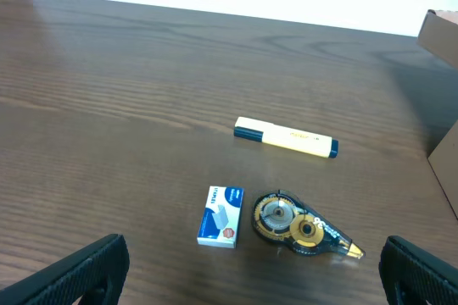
Operator: so is the highlighter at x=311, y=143 left of the tool tip or what
Robot: No.
Operator: Please estimate how far the highlighter lies ahead of the gripper tips along its pointing axis.
Robot: Roughly 20.5 cm.
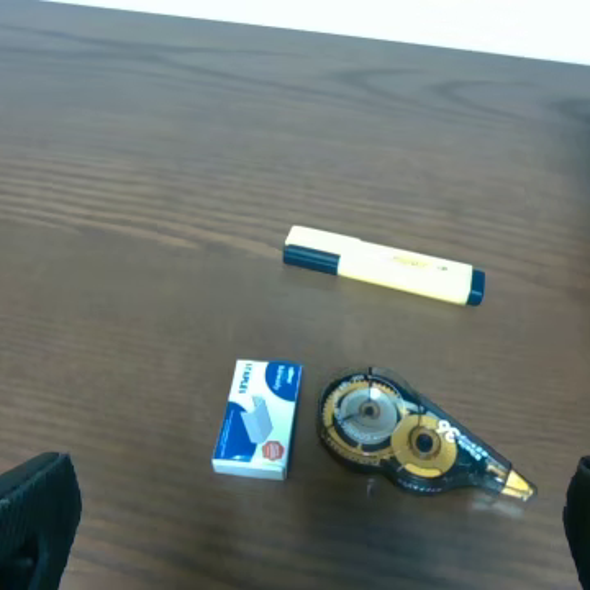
Operator: Please estimate how far the yellow highlighter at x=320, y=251 lies ahead of the gripper tips along its pointing axis.
Robot: Roughly 21.8 cm.
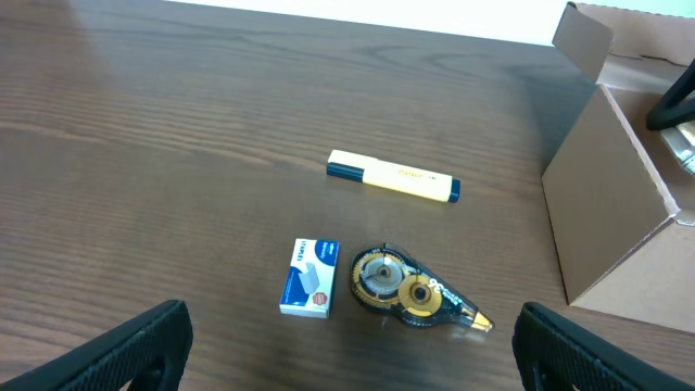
Operator: Please estimate how far the highlighter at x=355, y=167 lies ahead of the gripper tips along its pointing axis.
Robot: Roughly 21.7 cm.
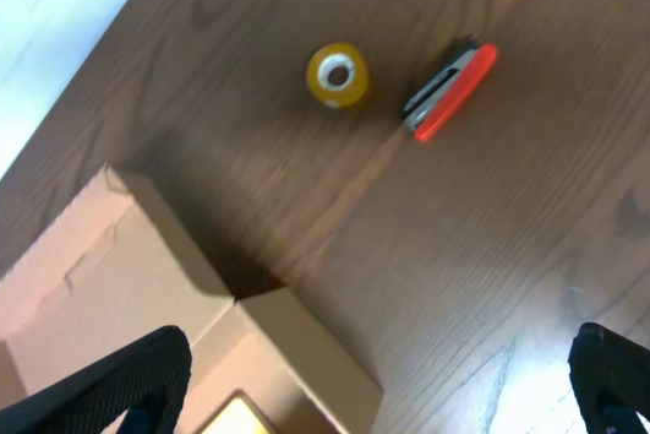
Operator: Please estimate how far the yellow tape roll lies ahead of the gripper tips along its pointing axis.
Robot: Roughly 33.4 cm.
